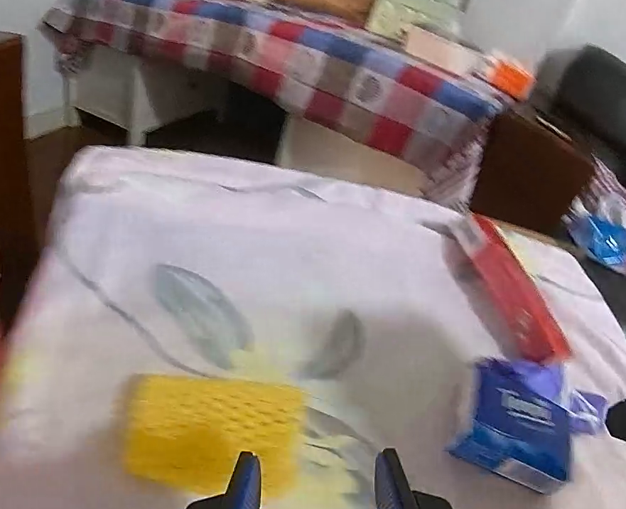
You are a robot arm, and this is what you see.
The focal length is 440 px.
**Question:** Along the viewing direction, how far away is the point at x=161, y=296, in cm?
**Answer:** about 24.4 cm

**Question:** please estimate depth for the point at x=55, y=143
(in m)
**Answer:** about 1.268 m

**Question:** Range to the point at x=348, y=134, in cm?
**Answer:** about 88.9 cm

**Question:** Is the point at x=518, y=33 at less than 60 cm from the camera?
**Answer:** no

